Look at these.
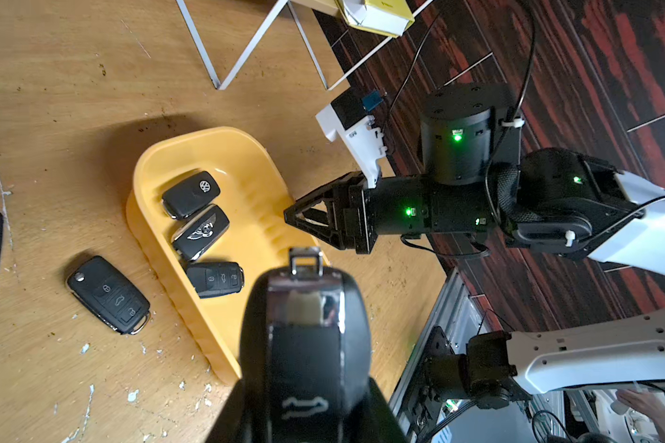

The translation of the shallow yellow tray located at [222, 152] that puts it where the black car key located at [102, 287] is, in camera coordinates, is 0.070 m left, 0.125 m down and 0.119 m back.
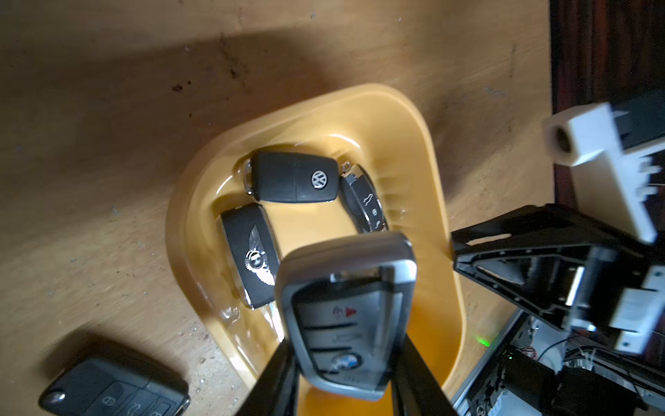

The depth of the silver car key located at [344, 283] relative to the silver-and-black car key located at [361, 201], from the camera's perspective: closer.
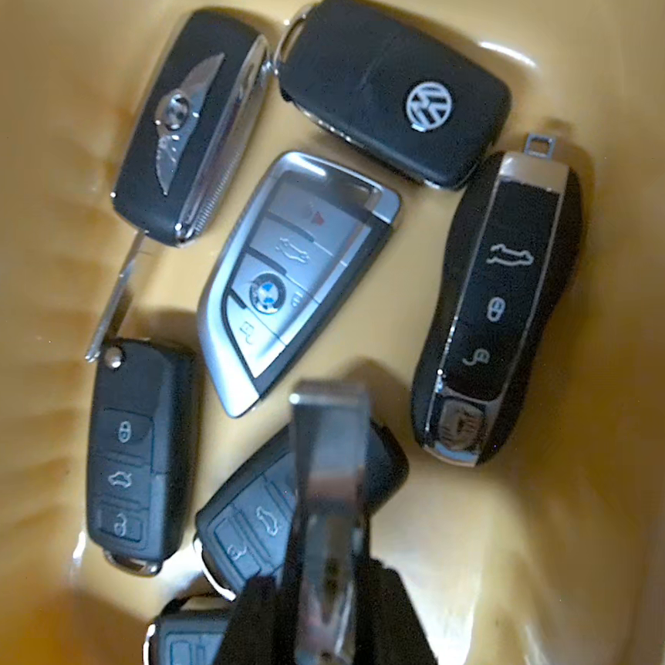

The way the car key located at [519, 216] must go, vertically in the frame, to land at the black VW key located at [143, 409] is down.
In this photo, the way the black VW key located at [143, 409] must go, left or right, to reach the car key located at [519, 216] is right.
